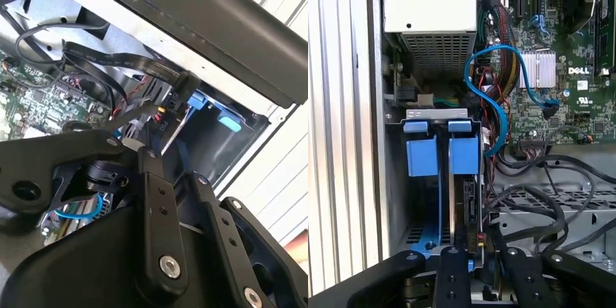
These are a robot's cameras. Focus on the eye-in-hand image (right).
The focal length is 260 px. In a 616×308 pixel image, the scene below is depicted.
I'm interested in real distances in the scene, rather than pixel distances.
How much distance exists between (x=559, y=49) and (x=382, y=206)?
27.9cm

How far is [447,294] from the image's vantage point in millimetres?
81

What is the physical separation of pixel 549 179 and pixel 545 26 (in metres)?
0.19

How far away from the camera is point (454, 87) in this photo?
1.004 ft

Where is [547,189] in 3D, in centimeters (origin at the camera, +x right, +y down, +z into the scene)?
(10.8, 4.5, 32.5)

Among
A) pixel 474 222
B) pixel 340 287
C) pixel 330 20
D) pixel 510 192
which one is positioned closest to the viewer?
pixel 340 287

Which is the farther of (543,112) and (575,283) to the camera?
(543,112)

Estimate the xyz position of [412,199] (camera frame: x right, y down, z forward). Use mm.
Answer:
(-58, 53, 297)

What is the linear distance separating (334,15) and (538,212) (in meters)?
0.34

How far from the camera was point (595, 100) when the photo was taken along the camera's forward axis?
32.3cm

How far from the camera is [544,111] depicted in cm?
31.5

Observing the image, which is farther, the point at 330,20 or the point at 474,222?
the point at 330,20

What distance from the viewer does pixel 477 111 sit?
0.852 ft

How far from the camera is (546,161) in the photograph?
1.089 feet

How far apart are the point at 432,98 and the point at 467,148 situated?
0.252 ft

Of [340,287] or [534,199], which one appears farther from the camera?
[534,199]

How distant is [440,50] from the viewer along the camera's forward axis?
0.669ft

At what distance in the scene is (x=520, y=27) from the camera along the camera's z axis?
311 millimetres

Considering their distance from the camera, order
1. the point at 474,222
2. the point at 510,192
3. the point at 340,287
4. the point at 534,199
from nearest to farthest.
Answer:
the point at 340,287 → the point at 474,222 → the point at 534,199 → the point at 510,192

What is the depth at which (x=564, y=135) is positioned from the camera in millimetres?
324

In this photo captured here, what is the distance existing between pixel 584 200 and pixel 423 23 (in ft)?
0.79

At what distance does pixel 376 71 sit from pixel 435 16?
53 mm

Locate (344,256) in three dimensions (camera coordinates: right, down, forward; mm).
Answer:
(-160, 140, 339)
